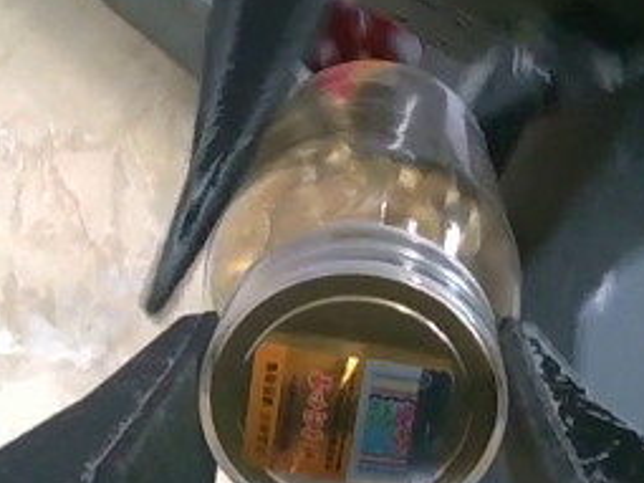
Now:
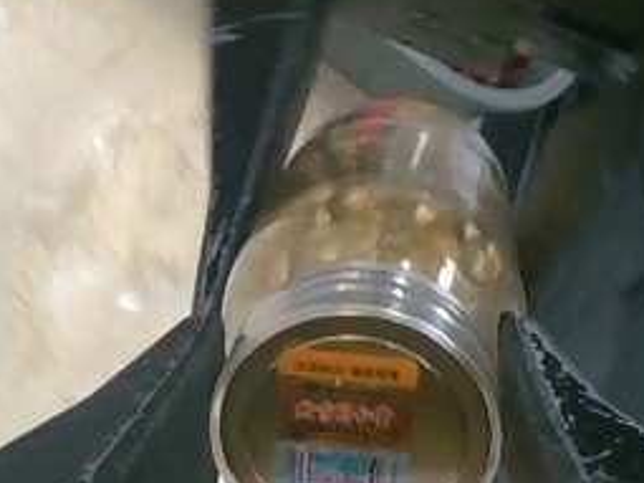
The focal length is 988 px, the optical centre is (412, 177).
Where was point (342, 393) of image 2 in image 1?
moved
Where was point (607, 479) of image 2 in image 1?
on the gripper
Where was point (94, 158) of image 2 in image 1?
out of view
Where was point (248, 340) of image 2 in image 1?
moved
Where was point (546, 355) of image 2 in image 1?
on the gripper
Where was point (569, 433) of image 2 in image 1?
on the gripper
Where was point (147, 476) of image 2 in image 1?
on the gripper
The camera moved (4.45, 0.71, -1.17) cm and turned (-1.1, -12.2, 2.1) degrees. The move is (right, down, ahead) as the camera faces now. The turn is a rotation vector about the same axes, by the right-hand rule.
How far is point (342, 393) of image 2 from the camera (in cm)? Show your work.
Match in image 1: it moved, so can't triangulate
Depth by eye ~ 13.2 cm
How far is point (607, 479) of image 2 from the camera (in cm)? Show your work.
Match in image 1: it moves with the camera, so can't triangulate
Depth by eye ~ 8.6 cm
